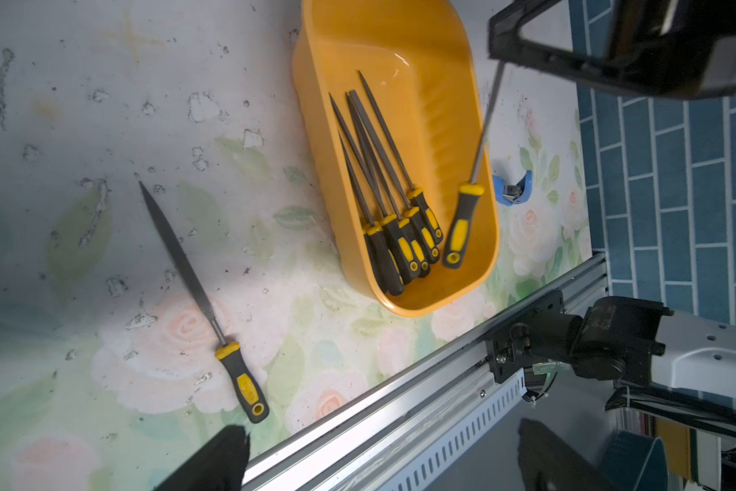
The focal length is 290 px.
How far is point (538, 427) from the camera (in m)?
0.084
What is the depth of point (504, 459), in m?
0.403
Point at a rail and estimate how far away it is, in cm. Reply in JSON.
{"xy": [424, 390], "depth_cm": 32.3}
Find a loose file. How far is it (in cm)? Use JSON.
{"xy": [201, 299], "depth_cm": 20.2}
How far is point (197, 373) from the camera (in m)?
0.201
